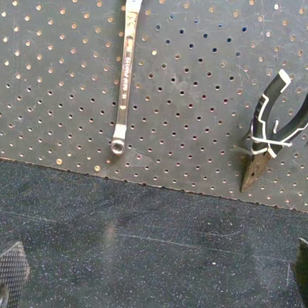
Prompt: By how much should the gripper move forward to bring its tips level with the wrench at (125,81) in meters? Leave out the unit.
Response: 0.244

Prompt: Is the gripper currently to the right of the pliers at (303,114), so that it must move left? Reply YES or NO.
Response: NO

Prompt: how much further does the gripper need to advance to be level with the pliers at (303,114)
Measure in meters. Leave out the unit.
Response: 0.206

